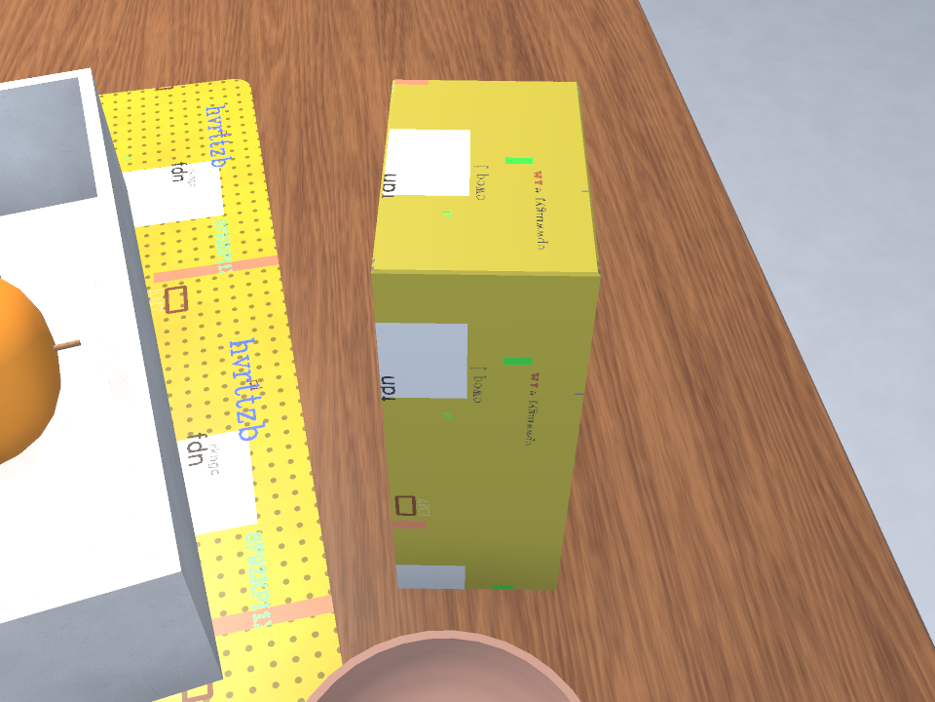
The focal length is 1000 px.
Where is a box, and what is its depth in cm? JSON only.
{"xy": [483, 326], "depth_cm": 28.0}
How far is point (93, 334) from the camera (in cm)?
47.3
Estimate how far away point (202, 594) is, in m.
0.362
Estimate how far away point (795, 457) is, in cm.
43.1
